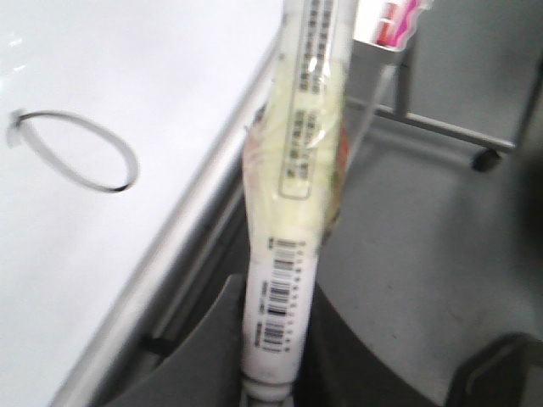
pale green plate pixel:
Not in this picture.
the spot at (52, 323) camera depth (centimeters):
24
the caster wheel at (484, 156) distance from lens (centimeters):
114
